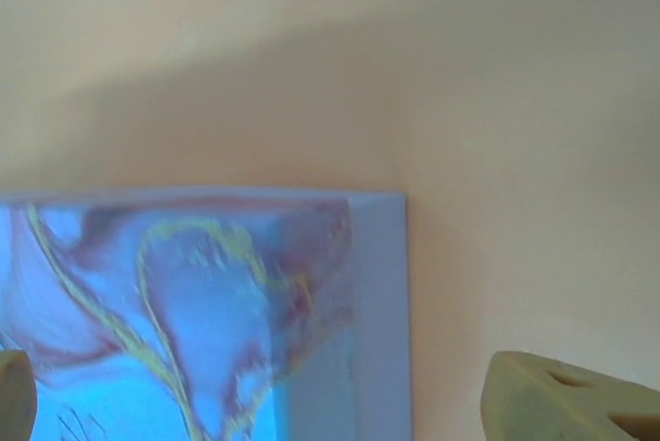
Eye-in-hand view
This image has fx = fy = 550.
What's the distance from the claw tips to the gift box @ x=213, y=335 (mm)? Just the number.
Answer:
25
